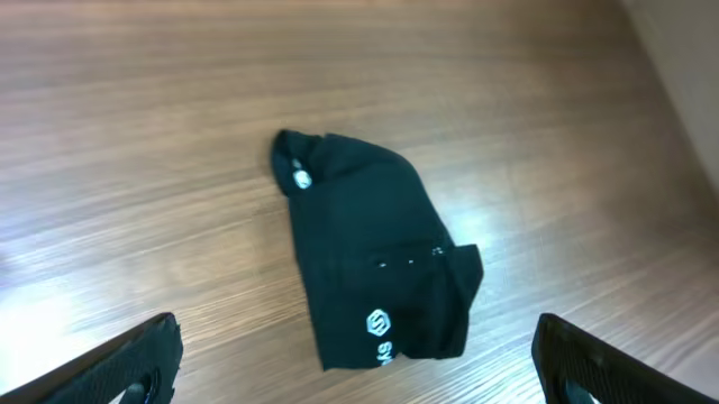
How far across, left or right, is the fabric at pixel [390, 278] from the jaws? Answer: right: 3.0 centimeters
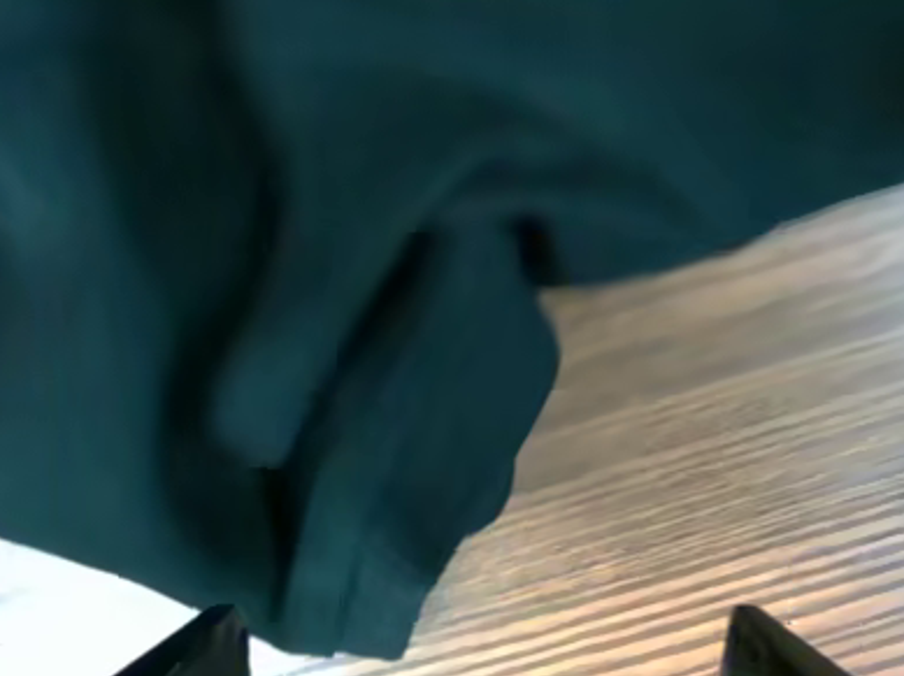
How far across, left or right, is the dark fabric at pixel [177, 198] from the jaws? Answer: left: 5.4 centimeters
